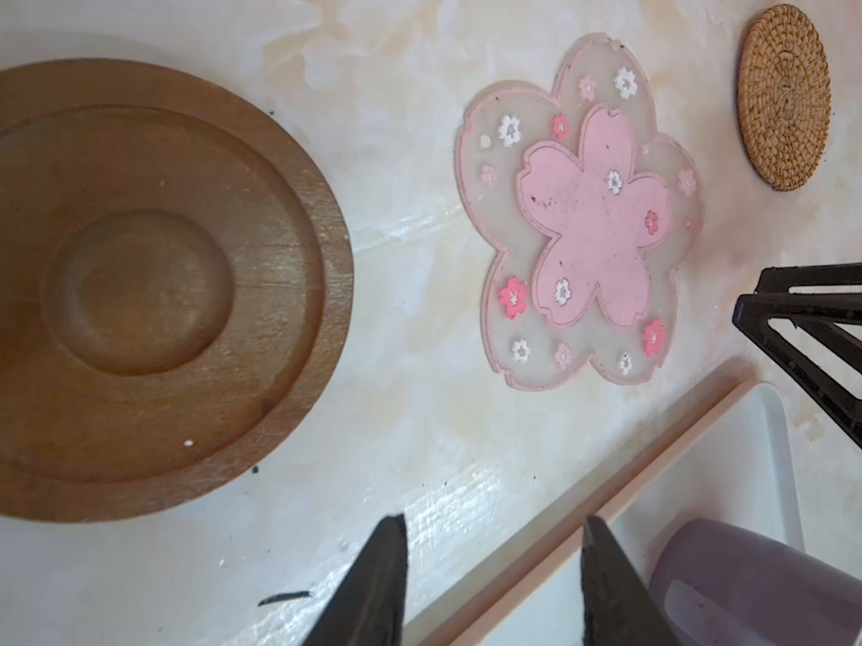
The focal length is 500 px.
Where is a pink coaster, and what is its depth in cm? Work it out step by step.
Location: (579, 187)
Endpoints: (559, 71), (611, 380)
Apparent span = sqrt((611 - 559)^2 + (380 - 71)^2) = 313 px
Real span ≈ 13.6 cm
Depth = focal length * real span / apparent span = 500 * 13.6 / 313 = 21.7 cm
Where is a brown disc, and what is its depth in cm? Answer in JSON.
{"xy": [84, 265], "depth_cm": 12.5}
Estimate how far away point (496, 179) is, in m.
0.200
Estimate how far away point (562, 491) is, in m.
0.225
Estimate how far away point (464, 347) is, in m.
0.195
